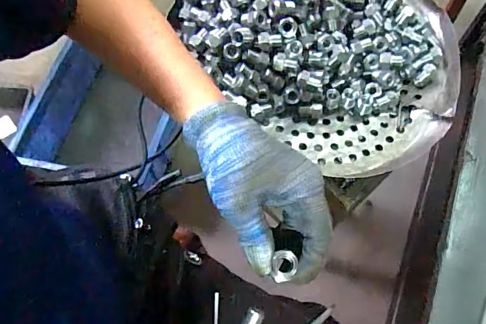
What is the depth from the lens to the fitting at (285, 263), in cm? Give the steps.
Opposite edges: (284, 249), (284, 282)
Real span across the line of sight ≈ 2.3 cm
Span in pixels = 282 - 249 = 33 px
Focal length ≈ 420 px
Depth = focal length × real span / span in pixels = 420 × 2.3 / 33 = 29.3 cm
